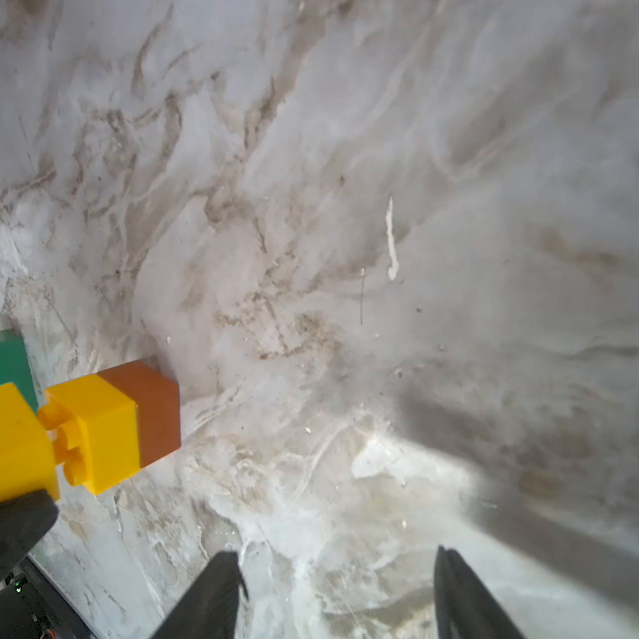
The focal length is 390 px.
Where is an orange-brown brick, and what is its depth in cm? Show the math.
Location: (149, 412)
Opposite edges: (129, 362), (172, 452)
Size in pixels = √((172 - 129)² + (452 - 362)²) = 100 px
Real size ≈ 4.2 cm
Distance = focal length × real size / size in pixels = 390 × 4.2 / 100 = 16.4 cm
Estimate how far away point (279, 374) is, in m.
0.134
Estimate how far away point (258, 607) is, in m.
0.178
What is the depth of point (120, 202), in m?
0.162
